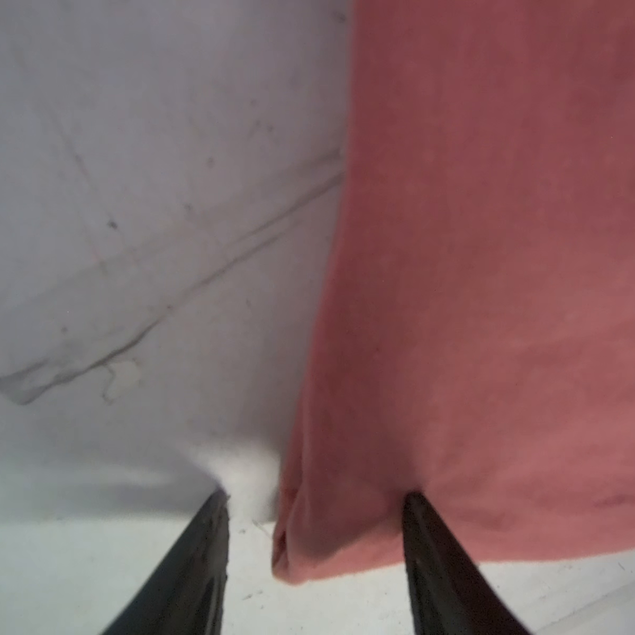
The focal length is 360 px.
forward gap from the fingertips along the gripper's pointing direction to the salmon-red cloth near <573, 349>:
1.0 cm
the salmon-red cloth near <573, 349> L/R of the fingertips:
right
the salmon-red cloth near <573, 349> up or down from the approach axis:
up
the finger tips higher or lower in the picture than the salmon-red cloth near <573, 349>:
lower
